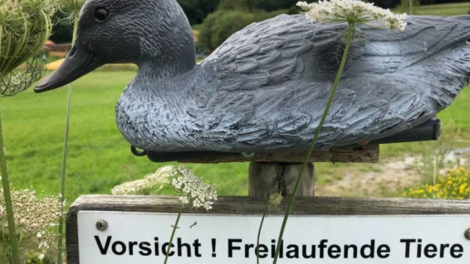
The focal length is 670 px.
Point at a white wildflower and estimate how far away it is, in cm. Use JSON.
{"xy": [352, 14], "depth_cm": 45.1}
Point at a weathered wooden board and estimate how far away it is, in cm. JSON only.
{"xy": [285, 157], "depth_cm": 59.2}
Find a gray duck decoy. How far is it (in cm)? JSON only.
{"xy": [271, 75], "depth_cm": 54.3}
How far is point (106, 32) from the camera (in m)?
0.550
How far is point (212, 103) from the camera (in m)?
0.536
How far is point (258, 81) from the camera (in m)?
0.541
